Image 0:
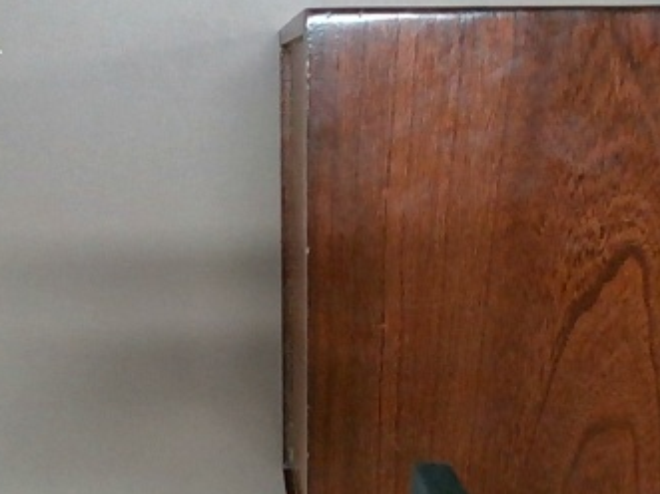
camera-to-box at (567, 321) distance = 0.397 metres
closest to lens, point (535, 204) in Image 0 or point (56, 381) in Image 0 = Point (535, 204) in Image 0
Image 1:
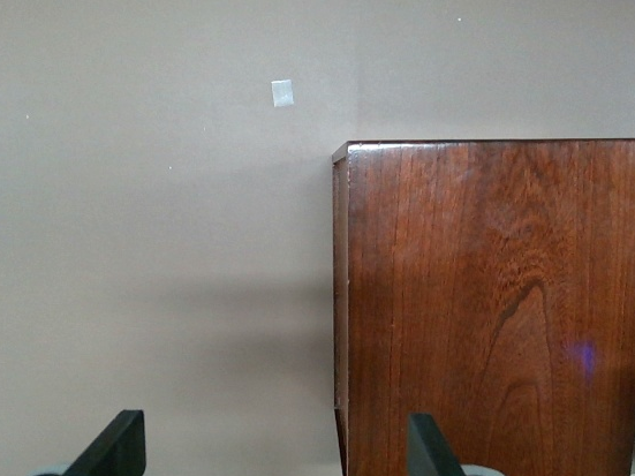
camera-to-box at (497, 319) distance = 0.377 metres
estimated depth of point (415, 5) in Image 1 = 0.542 metres
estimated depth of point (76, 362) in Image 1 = 0.581 metres
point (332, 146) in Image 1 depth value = 0.559 metres
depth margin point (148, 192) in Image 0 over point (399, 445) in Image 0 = 0.160 metres
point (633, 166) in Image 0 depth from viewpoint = 0.385 metres
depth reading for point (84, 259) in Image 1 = 0.564 metres
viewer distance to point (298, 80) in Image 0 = 0.417 metres
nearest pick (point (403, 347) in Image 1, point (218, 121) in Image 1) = Point (403, 347) in Image 1
